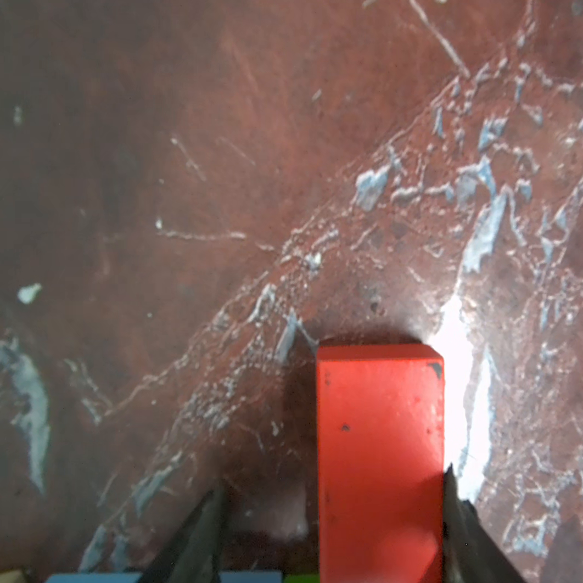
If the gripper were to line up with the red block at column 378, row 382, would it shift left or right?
right
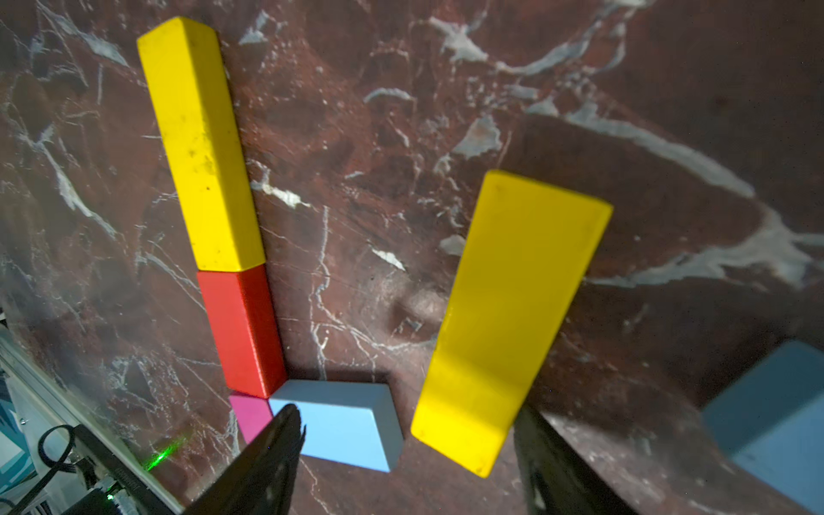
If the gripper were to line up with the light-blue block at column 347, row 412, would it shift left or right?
left
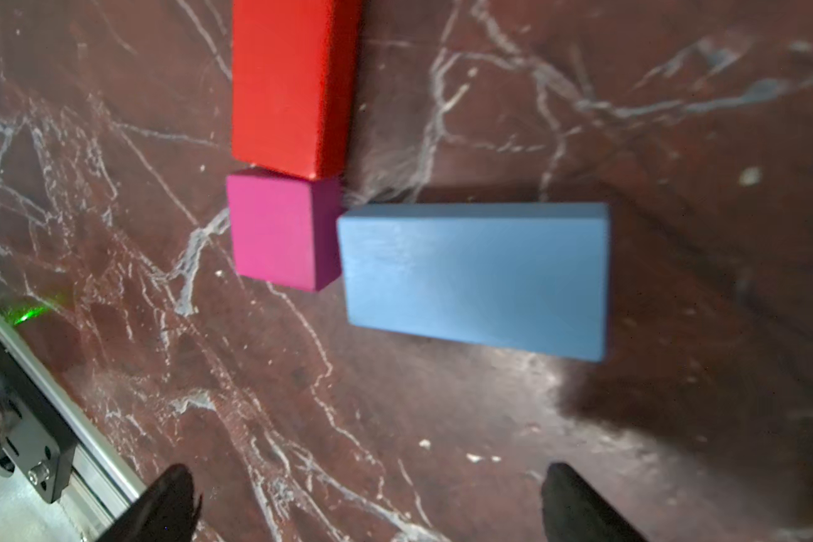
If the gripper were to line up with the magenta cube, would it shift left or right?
left
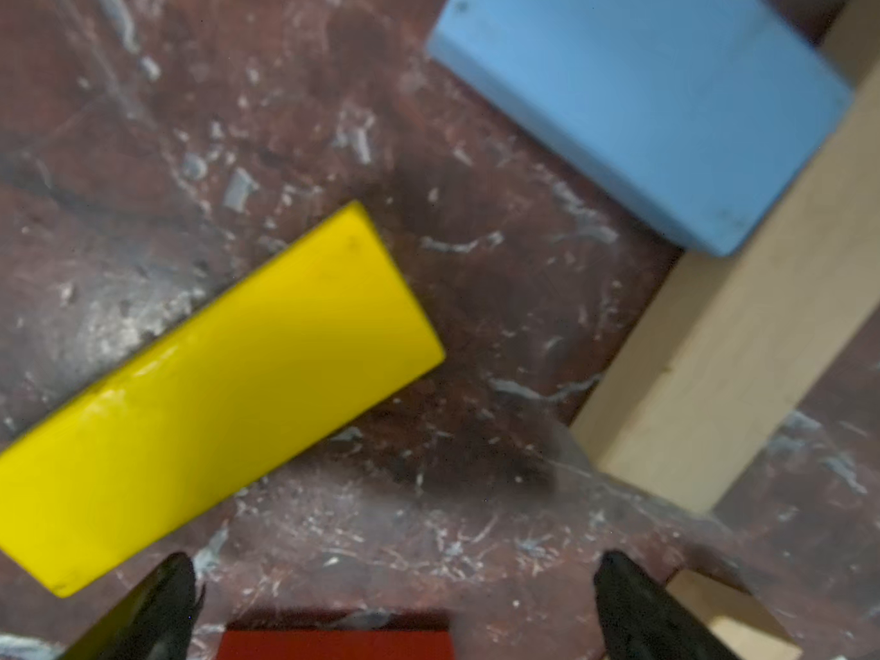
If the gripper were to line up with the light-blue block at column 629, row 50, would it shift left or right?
right
